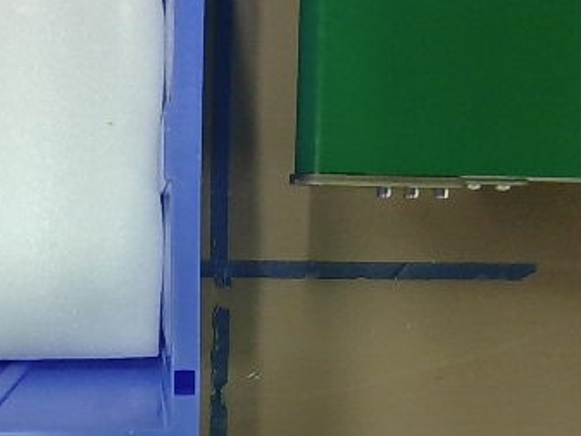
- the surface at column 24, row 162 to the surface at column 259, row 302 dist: 149 millimeters
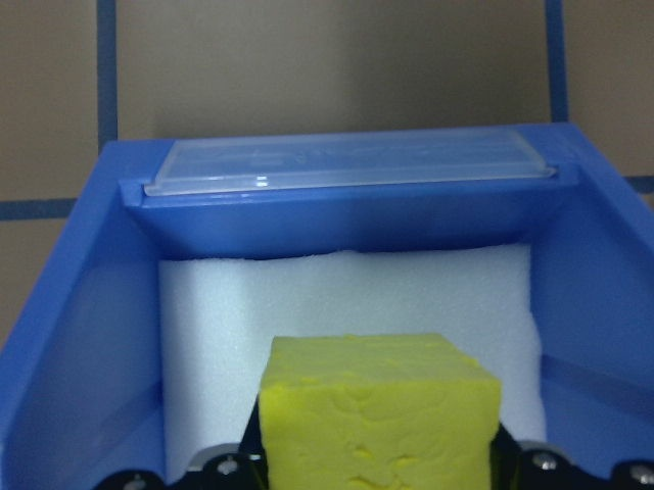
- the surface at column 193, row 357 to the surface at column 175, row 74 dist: 162 millimeters
